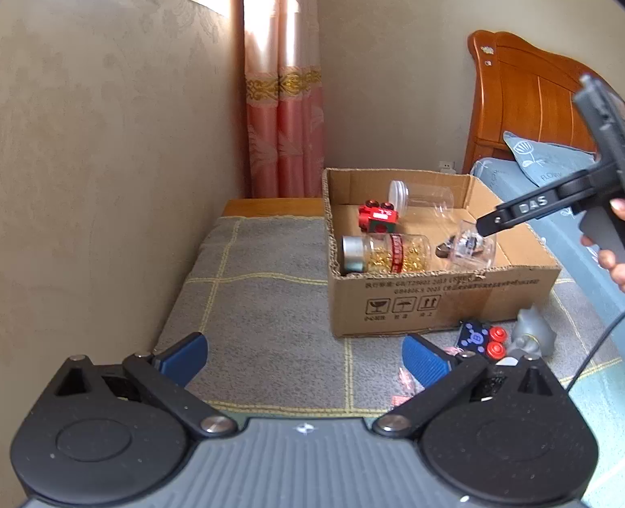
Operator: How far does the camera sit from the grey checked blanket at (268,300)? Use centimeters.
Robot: 31.2 centimeters
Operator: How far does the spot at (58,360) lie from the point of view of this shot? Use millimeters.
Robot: 134 millimeters
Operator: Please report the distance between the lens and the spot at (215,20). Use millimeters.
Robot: 409 millimeters
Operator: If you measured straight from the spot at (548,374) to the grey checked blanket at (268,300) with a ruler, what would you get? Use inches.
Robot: 10.8 inches
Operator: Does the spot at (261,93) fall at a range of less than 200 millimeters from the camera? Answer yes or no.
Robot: no
